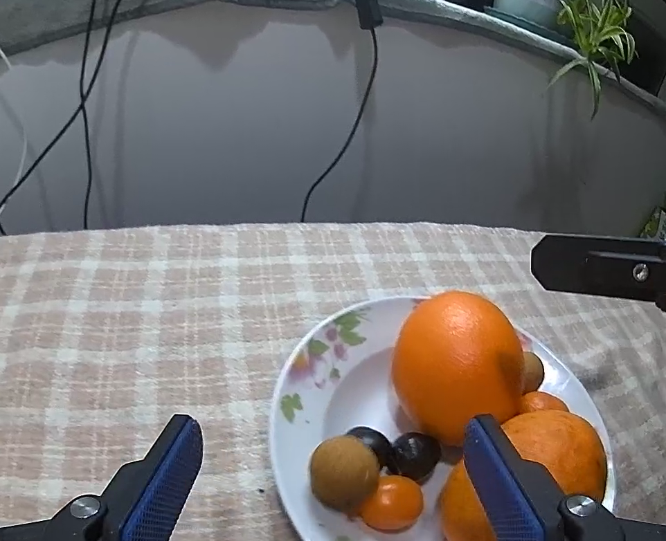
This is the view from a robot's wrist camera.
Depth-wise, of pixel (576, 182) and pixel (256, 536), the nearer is pixel (256, 536).
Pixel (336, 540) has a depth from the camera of 13 cm.
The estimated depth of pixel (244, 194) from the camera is 47 cm.
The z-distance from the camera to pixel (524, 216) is 61 cm.
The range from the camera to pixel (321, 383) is 19 cm.
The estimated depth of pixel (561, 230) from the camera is 66 cm.
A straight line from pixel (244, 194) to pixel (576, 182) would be 51 cm long.
